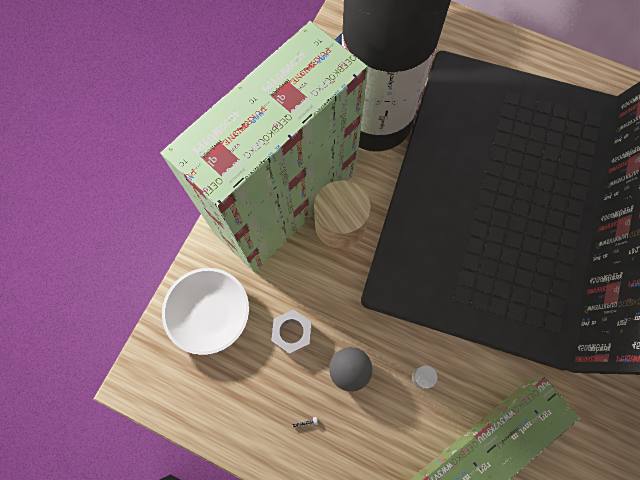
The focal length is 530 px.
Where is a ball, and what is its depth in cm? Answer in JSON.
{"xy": [350, 369], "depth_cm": 50.2}
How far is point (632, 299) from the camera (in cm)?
47.9
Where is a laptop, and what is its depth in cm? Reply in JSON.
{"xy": [518, 218], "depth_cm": 57.6}
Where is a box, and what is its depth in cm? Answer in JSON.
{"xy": [274, 144], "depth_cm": 39.5}
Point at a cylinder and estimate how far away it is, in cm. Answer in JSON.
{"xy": [424, 377], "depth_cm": 51.9}
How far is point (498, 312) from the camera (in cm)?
54.7
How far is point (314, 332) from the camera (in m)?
0.556
